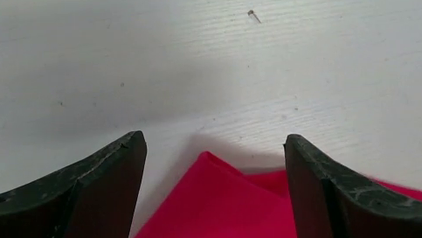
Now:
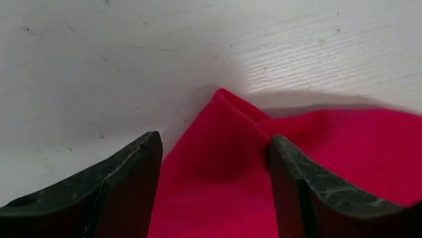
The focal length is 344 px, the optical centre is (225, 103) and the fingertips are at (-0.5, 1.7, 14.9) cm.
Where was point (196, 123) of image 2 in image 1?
[182, 181]
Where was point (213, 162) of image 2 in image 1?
[197, 212]
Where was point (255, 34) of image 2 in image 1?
[233, 111]
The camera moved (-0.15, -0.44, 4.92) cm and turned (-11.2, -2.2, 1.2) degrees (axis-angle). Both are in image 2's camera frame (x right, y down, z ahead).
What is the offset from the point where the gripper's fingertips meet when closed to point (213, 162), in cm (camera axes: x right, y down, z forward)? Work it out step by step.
In image 1: (197, 212)
Lens distortion: small
Corrected for the turn = (197, 212) rotated by (11.2, 2.2, -1.2) degrees = (213, 142)
Parallax in y = 142 - 162 = -20 px
Pixels from centre = 142 - 103 = 39 px
Depth = (focal length × move down - pixels from centre × move ahead) / parallax = (344 × (-0.44) - 39 × 4.92) / (-20) = (-151.36 - 191.88) / (-20) = -343.24 / (-20) = 17.2 cm
Right of the camera = (x - centre x) × depth / focal length = (213 - 225) × 17.2 / 344 = -0.6 cm
Down from the camera = (y - centre y) × depth / focal length = (162 - 103) × 17.2 / 344 = 2.9 cm
Offset = (right, down, depth) - fingertips = (-0.6, 2.9, 17.2) - (-0.5, 1.7, 14.9) = (-0.1, 1.2, 2.3) cm
Between the fingers? no
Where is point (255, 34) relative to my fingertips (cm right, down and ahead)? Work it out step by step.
In image 1: (233, 111)
Lens distortion: small
Corrected for the turn = (233, 111) rotated by (11.2, 2.2, -1.2) degrees = (246, 43)
Parallax in x = 246 - 255 = -9 px, too small to triangulate
Depth ≈ 16.6 cm
Right of the camera = (x - centre x) × depth / focal length = (255 - 225) × 16.6 / 344 = 1.4 cm
Down from the camera = (y - centre y) × depth / focal length = (34 - 103) × 16.6 / 344 = -3.3 cm
Offset = (right, down, depth) - fingertips = (1.4, -3.3, 16.6) - (-0.5, 1.7, 14.9) = (1.9, -5.0, 1.7) cm
Between the fingers? no
